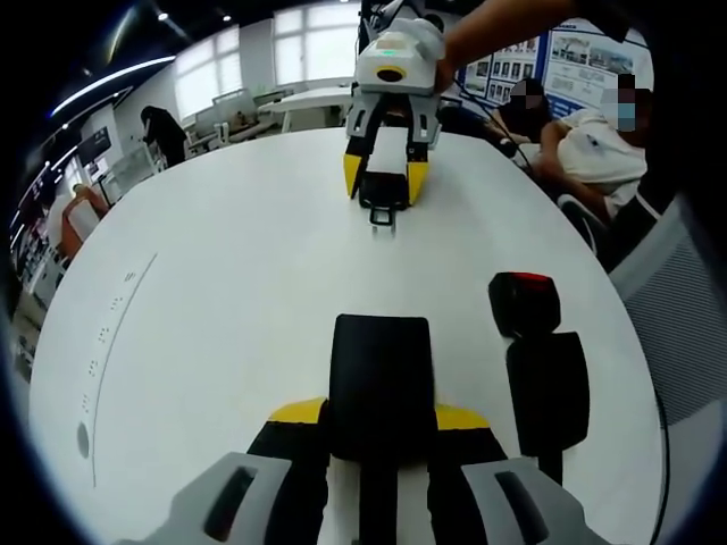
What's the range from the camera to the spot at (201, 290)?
roughly 6.8 in
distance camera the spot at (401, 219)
roughly 9.1 in
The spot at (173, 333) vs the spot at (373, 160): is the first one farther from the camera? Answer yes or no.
no
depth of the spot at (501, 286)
roughly 6.1 in
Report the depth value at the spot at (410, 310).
roughly 6.5 in
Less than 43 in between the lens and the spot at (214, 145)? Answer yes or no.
no
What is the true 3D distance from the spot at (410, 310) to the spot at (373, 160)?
roughly 10.9 in
